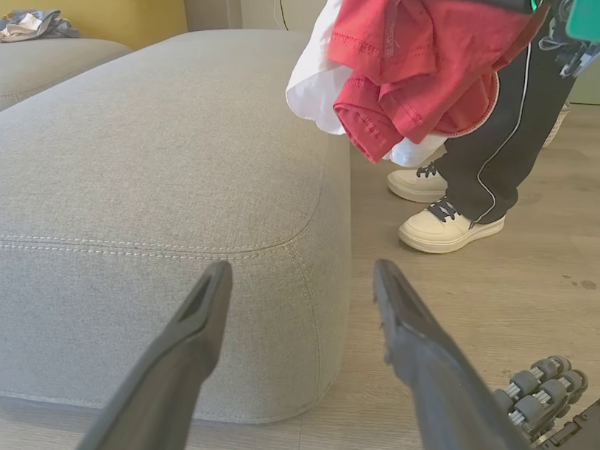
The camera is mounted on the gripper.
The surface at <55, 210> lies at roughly 33.2 cm from the camera.
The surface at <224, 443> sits 49.8 cm from the camera.
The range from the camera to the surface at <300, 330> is 34.1 cm.
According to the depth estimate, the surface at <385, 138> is 26.9 cm from the camera.
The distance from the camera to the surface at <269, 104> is 51.5 cm.
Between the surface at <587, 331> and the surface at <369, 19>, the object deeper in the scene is the surface at <587, 331>.
